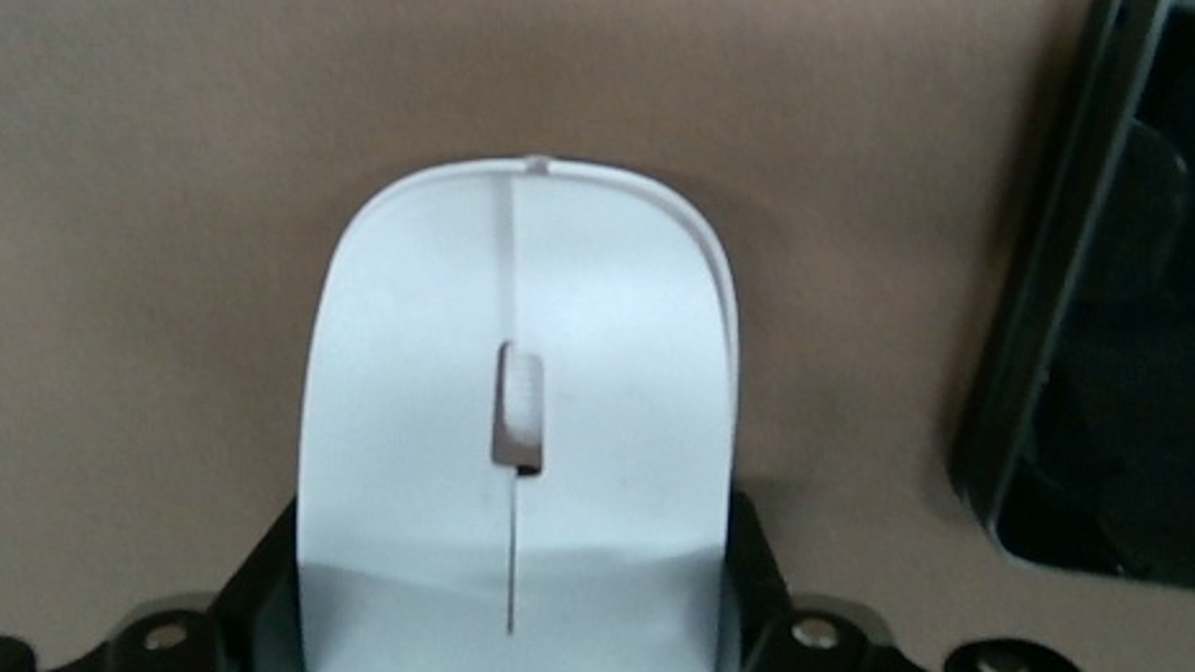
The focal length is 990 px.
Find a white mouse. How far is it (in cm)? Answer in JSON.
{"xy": [519, 402], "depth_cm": 12.2}
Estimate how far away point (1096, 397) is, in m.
0.135
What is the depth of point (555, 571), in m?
0.124
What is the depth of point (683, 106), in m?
0.135
